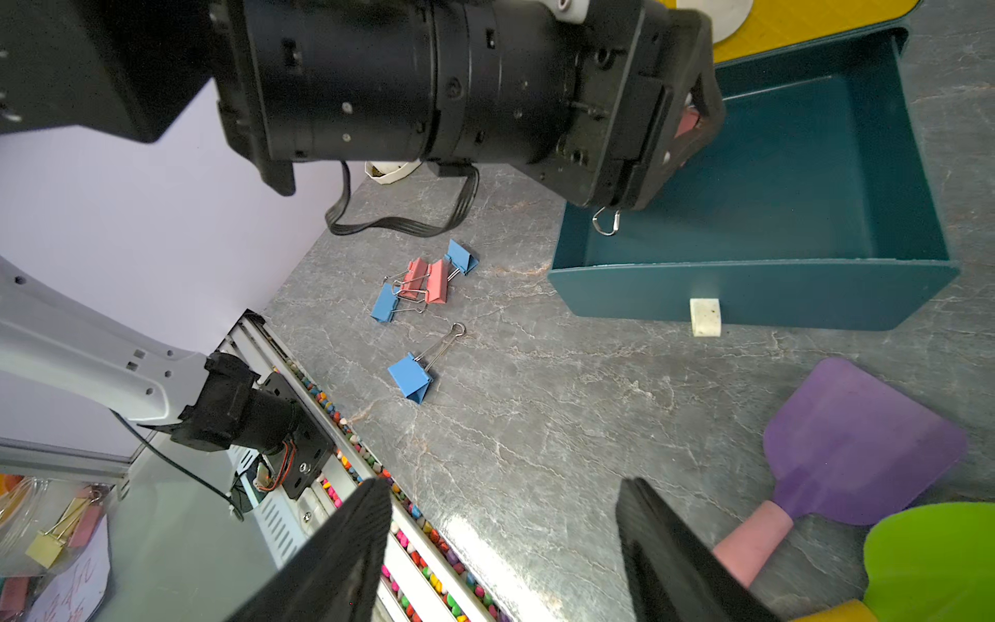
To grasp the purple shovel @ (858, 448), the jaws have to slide right.
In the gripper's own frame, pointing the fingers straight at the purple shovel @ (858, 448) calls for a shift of 224 millimetres to the right and 87 millimetres down.
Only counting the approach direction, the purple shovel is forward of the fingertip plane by 97 millimetres.
